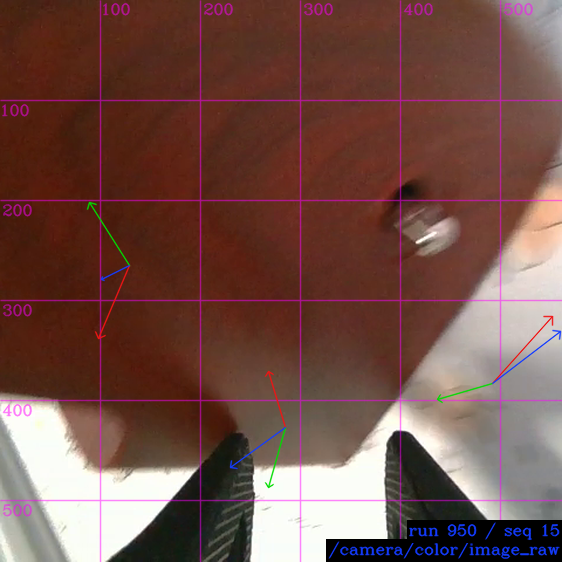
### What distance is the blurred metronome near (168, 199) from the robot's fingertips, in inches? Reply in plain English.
Distance from the fingertips to the blurred metronome near (168, 199): 2.3 in.

